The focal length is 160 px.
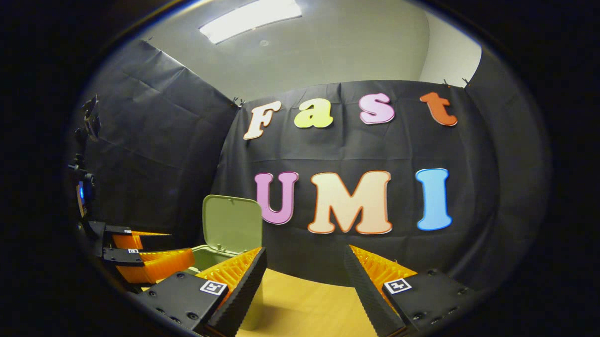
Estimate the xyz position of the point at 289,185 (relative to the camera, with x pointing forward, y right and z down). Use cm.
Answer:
(80.0, -5.5, 9.8)

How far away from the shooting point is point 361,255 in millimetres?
112

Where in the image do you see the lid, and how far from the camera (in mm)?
(232, 223), 411 mm

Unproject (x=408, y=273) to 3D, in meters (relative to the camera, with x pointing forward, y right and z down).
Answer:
(0.067, 0.075, 0.083)

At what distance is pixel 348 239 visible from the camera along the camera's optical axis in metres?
0.59

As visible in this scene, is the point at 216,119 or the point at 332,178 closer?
the point at 332,178

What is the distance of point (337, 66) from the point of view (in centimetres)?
159.5

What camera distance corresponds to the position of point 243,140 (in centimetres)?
110.1

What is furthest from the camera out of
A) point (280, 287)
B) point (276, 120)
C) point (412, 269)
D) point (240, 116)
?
point (240, 116)

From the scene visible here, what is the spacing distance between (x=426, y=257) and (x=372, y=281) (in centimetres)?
65.0

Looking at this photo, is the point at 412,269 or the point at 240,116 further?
the point at 240,116

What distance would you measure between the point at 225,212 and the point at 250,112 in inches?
41.88

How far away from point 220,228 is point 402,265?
70.0 cm

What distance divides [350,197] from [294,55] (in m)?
1.99

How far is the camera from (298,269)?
62.3 centimetres

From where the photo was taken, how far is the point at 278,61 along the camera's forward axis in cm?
161.7

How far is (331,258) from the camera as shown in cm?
58.3

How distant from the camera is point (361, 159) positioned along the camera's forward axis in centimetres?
69.3
